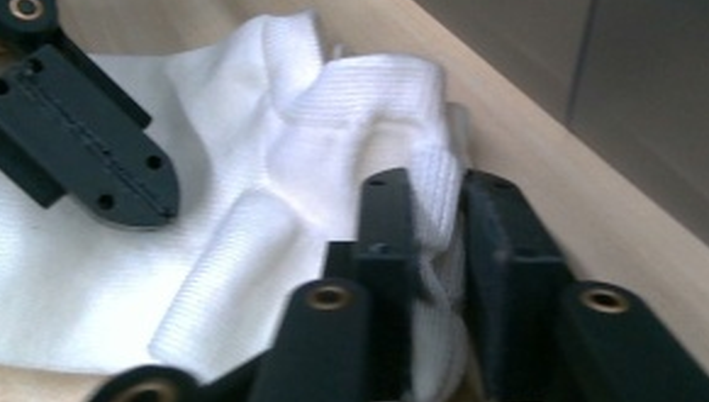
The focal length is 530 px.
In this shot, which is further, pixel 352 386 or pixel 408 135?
pixel 408 135

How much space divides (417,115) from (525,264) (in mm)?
34

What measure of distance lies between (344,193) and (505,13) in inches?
2.21

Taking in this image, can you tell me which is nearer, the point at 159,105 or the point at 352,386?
the point at 352,386

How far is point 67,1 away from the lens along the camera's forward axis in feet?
0.593

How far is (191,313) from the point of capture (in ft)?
0.283

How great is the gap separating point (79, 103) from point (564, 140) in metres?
0.104

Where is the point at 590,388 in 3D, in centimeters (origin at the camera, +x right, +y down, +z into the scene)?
(2.5, 2.0, 5.5)

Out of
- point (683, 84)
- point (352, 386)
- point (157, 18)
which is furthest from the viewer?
point (157, 18)

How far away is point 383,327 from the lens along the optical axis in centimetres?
7.1

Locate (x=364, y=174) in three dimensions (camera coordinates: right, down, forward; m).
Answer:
(0.002, -0.005, 0.094)

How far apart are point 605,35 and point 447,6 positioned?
0.175ft

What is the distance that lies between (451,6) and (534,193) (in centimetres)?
5.3

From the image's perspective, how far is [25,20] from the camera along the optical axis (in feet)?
0.326

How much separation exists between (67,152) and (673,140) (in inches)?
4.42

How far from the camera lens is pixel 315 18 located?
109 millimetres

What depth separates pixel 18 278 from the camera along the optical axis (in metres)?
0.098

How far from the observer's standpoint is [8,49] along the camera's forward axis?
10.5cm

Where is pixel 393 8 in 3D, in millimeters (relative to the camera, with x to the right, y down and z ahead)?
(11, -56, 151)

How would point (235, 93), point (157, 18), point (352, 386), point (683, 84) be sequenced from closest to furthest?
point (352, 386) < point (683, 84) < point (235, 93) < point (157, 18)

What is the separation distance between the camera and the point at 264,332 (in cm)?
8.9

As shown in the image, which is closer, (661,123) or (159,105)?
(661,123)

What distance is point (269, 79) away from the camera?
10.7 cm
